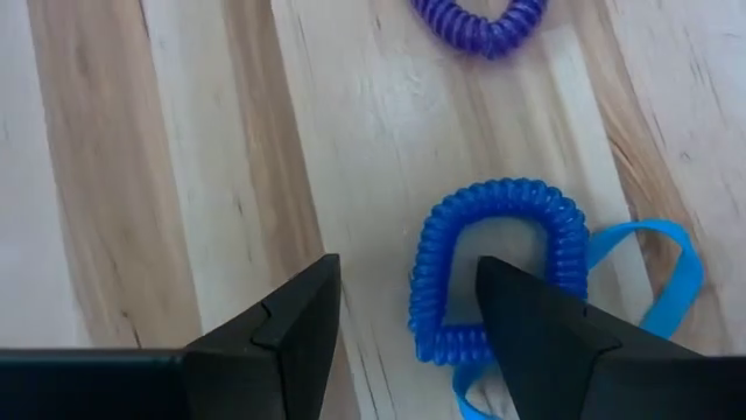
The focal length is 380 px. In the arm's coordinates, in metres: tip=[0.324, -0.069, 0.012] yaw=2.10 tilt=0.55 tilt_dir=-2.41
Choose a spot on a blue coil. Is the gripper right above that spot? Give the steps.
Blue coil: at (451, 344)
Where the gripper would land: (410, 278)
Error right in the image ~ 0.010 m
Error up in the image ~ -0.018 m
Image right, in the arm's axes = (cos(yaw), sin(yaw)) = (cos(2.10), sin(2.10)) = (-0.505, 0.863)
Image up, in the arm's axes = (-sin(yaw), cos(yaw)) = (-0.863, -0.505)
Move = error right * image right + error up * image up = 0.010 * (-0.505, 0.863) + (-0.018) * (-0.863, -0.505) = (0.010, 0.018) m
Goal = tip + move = (0.324, -0.069) + (0.010, 0.018) = (0.334, -0.051) m
Length of the move = sqrt(0.010**2 + 0.018**2) = 0.021 m
Lined up (within 0.02 m)? 0.021 >= 0.02, so no
